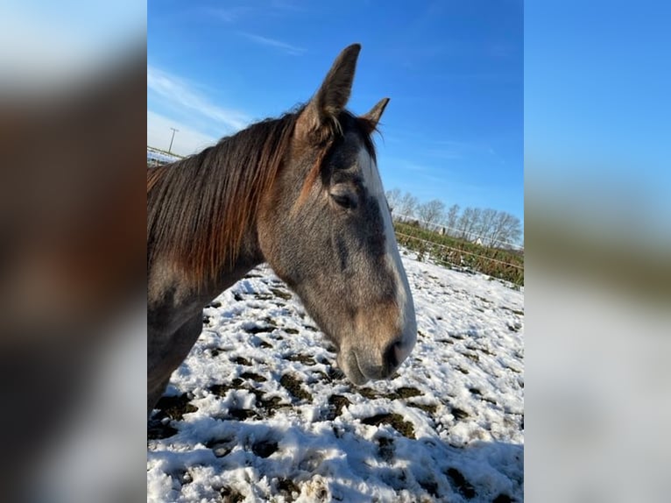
[request] How far does the camera sit from the horse at x=284, y=228?
[reply] Estimated at 45 inches.
